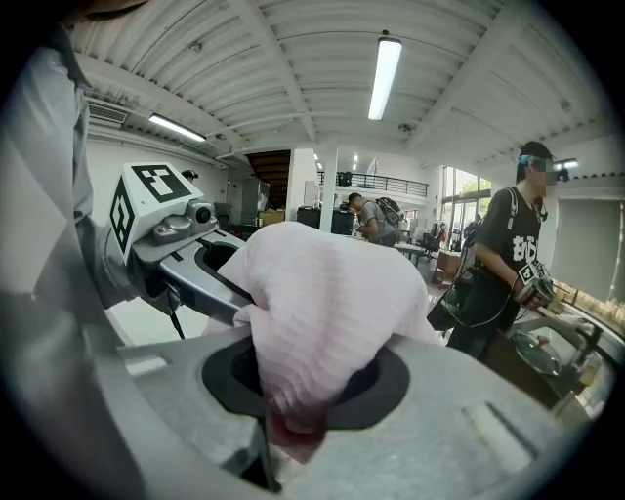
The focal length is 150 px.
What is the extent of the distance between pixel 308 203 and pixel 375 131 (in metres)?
2.511

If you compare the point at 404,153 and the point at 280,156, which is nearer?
the point at 404,153

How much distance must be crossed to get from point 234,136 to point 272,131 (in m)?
0.850

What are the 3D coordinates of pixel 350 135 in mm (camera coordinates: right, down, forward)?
(801, -2237, 2465)

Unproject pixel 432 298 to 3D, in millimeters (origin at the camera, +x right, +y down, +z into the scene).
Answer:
(2101, 874, 2034)

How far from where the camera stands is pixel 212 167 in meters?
3.695

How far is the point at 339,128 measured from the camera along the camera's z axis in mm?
2310

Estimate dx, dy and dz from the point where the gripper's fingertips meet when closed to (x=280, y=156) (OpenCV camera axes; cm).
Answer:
(-72.7, -234.8, 323.7)

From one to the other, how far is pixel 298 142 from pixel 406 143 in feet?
7.187

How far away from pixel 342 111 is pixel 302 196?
7.735 ft

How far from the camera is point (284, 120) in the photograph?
7.097 ft

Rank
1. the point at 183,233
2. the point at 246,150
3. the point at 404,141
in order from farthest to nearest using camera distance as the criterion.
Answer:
the point at 246,150 → the point at 404,141 → the point at 183,233

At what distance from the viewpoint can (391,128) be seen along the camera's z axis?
1.976 m

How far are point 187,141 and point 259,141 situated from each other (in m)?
1.754

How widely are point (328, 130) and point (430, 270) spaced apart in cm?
360.3

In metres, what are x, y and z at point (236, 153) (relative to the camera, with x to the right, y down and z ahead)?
(-1.828, -2.350, 3.108)

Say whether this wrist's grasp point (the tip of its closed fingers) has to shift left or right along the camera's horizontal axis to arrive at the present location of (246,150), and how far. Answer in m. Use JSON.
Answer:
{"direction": "left", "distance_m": 1.494}

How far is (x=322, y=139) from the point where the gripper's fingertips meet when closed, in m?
3.326

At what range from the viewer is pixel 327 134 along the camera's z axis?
2.521m

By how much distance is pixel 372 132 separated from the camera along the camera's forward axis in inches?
88.14

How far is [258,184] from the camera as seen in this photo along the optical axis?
3312 millimetres

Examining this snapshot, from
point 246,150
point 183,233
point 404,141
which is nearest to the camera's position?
point 183,233

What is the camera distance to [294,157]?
2962 mm

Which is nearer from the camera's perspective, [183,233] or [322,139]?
[183,233]

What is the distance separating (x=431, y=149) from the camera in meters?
2.154

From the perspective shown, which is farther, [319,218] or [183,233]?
[319,218]
